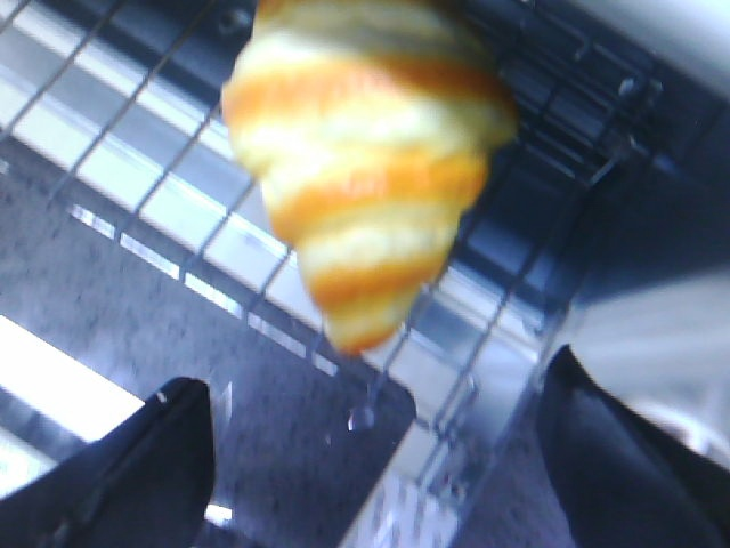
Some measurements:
Which of the spot at pixel 334,293 and the spot at pixel 573,526 is at the greater distance from the camera?
Answer: spot at pixel 334,293
what is distance of the spot at pixel 152,103 to the camera
Answer in m.
Answer: 0.218
How far does the camera sit from the spot at pixel 676,288 in m?
Answer: 0.160
